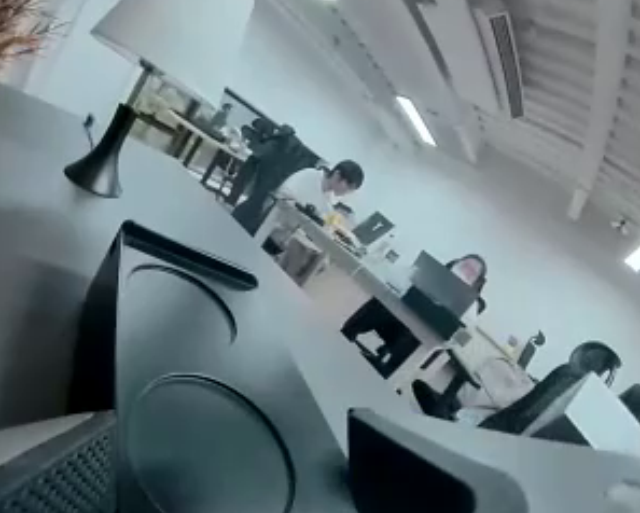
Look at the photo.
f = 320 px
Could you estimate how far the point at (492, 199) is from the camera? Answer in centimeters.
462.2 centimeters
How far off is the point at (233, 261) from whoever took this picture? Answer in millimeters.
540 millimeters
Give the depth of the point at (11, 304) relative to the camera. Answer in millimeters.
165 millimeters
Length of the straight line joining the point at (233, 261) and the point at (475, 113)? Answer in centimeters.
454.6 centimeters
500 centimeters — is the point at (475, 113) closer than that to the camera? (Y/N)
Y
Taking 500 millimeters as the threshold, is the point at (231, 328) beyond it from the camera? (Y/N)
N
